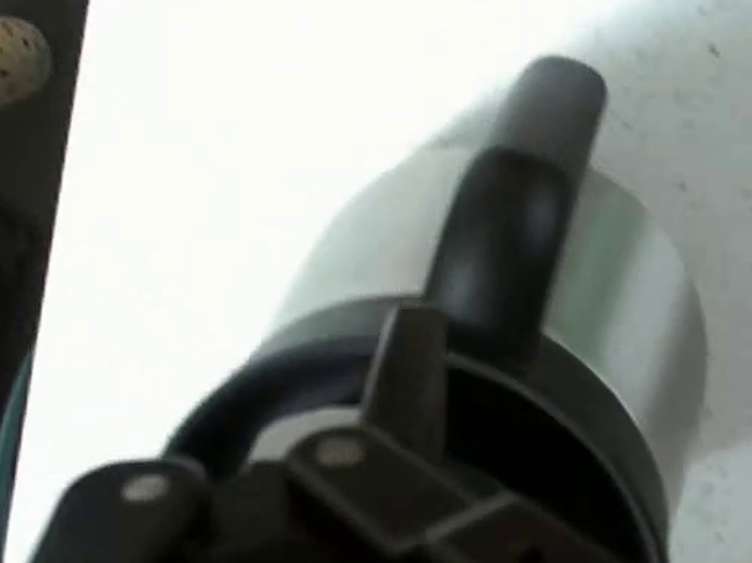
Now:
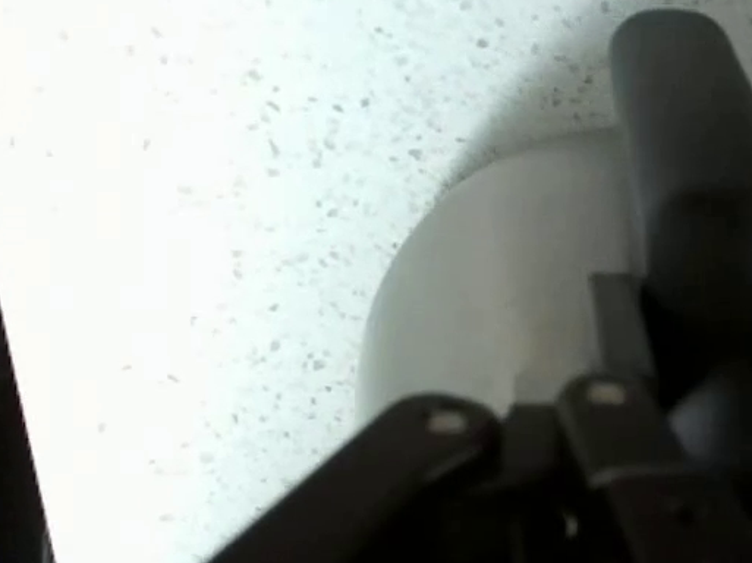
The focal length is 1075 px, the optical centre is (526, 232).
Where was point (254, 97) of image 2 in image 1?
[303, 62]
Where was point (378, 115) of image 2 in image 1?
[397, 97]
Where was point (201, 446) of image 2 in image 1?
[173, 315]
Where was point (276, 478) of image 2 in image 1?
[221, 360]
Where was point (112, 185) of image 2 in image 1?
[178, 93]
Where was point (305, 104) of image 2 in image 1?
[339, 80]
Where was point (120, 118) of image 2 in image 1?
[202, 46]
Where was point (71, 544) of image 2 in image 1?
[46, 361]
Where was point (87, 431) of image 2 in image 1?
[91, 275]
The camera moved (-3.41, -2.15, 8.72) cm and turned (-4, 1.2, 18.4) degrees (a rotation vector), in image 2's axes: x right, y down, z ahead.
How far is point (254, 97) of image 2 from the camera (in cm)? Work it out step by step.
Match in image 1: (303, 62)
Lens distortion: small
With the camera's turn undone = (303, 62) rotated by (4, -1.2, -18.4) degrees = (222, 69)
Disparity in x = 222 − 254 = -32 px
Pixels from centre = 222 − 526 = -304 px
Depth = (focal length × move right − pixels from centre × move ahead) / disparity = (1075 × (-3.41) − (-304) × 8.72) / (-32) = (-3665.75 − (-2650.88)) / (-32) = -1014.87 / (-32) = 31.7 cm
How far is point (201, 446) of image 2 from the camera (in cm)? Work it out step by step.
Match in image 1: (173, 315)
Lens distortion: small
With the camera's turn undone = (173, 315) rotated by (4, -1.2, -18.4) degrees = (183, 352)
Disparity in y = 352 − 446 = -94 px
Pixels from centre = 352 − 232 = 120 px
Depth = (focal length × move down − pixels from centre × move ahead) / disparity = (1075 × (-2.15) − 120 × 8.72) / (-94) = (-2311.25 − 1046.4) / (-94) = -3357.65 / (-94) = 35.7 cm
